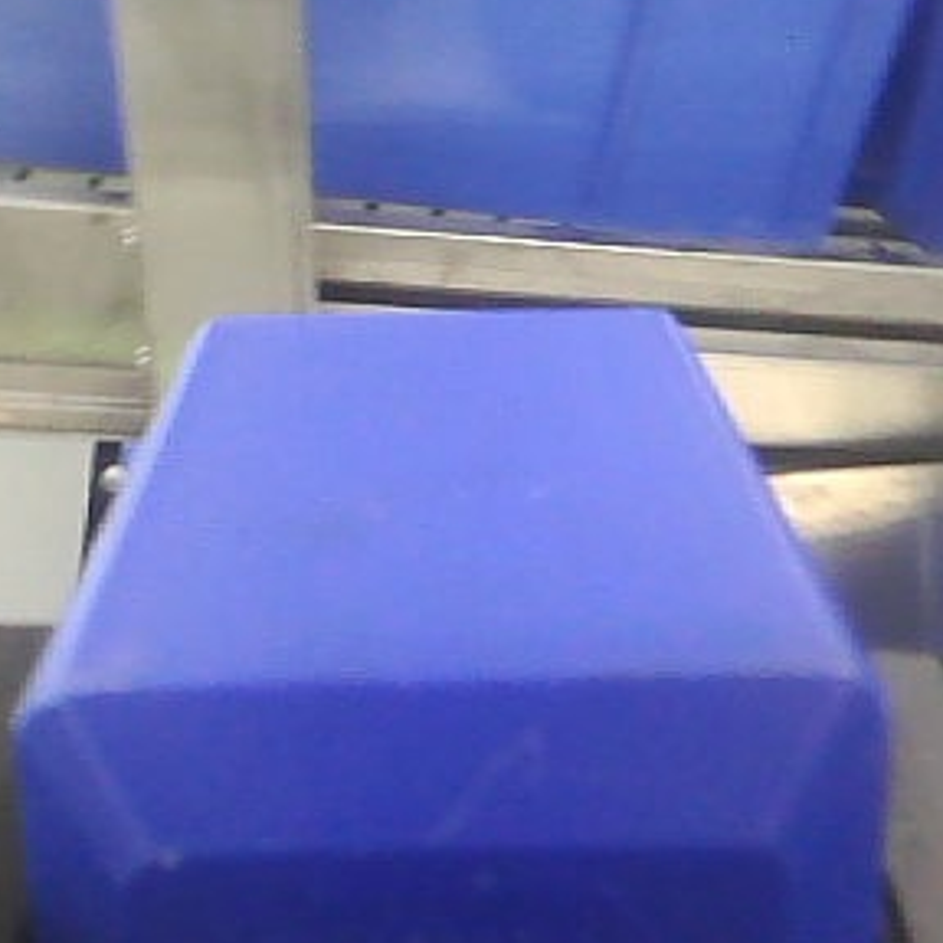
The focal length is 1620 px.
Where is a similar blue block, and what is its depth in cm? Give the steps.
Pixel: (450, 636)
Opposite edges: (21, 784), (885, 784)
Size in pixels = 885 - 21 = 864 px
Physical size ≈ 4.1 cm
Depth = focal length * physical size / size in pixels = 1620 * 4.1 / 864 = 7.7 cm
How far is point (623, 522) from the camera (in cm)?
8.9
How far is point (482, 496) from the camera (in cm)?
9.3
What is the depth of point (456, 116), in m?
0.705
